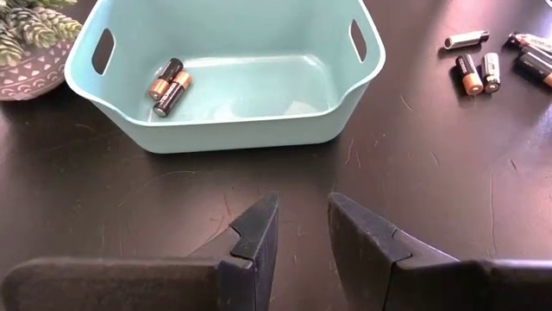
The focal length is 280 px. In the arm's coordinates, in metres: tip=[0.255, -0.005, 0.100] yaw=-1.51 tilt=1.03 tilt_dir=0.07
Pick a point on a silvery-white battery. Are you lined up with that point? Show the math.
Silvery-white battery: at (489, 61)
Going straight down, the gripper lands at: (297, 276)
Error right in the image ~ 0.206 m
Error up in the image ~ 0.202 m
Image right, in the arm's axes = (cos(yaw), sin(yaw)) = (cos(-1.51), sin(-1.51)) = (0.061, -0.998)
Image up, in the arm's axes = (-sin(yaw), cos(yaw)) = (0.998, 0.061)
Move = error right * image right + error up * image up = 0.206 * (0.061, -0.998) + 0.202 * (0.998, 0.061) = (0.214, -0.193) m
Goal = tip + move = (0.255, -0.005) + (0.214, -0.193) = (0.469, -0.198) m
Distance to move = sqrt(0.214**2 + (-0.193)**2) = 0.288 m
Lined up (within 0.02 m)? 0.288 >= 0.02, so no
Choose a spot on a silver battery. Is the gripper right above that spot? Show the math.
Silver battery: at (474, 38)
Going straight down, the gripper lands at: (297, 276)
Error right in the image ~ 0.209 m
Error up in the image ~ 0.246 m
Image right, in the arm's axes = (cos(yaw), sin(yaw)) = (cos(-1.51), sin(-1.51)) = (0.061, -0.998)
Image up, in the arm's axes = (-sin(yaw), cos(yaw)) = (0.998, 0.061)
Move = error right * image right + error up * image up = 0.209 * (0.061, -0.998) + 0.246 * (0.998, 0.061) = (0.258, -0.194) m
Goal = tip + move = (0.255, -0.005) + (0.258, -0.194) = (0.513, -0.199) m
Distance to move = sqrt(0.258**2 + (-0.194)**2) = 0.323 m
Lined up (within 0.02 m)? 0.323 >= 0.02, so no
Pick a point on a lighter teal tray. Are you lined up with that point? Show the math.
Lighter teal tray: at (267, 53)
Going straight down, the gripper lands at: (297, 276)
Error right in the image ~ -0.022 m
Error up in the image ~ 0.211 m
Image right, in the arm's axes = (cos(yaw), sin(yaw)) = (cos(-1.51), sin(-1.51)) = (0.061, -0.998)
Image up, in the arm's axes = (-sin(yaw), cos(yaw)) = (0.998, 0.061)
Move = error right * image right + error up * image up = -0.022 * (0.061, -0.998) + 0.211 * (0.998, 0.061) = (0.209, 0.035) m
Goal = tip + move = (0.255, -0.005) + (0.209, 0.035) = (0.464, 0.030) m
Distance to move = sqrt(0.209**2 + 0.035**2) = 0.212 m
Lined up (within 0.02 m)? 0.212 >= 0.02, so no
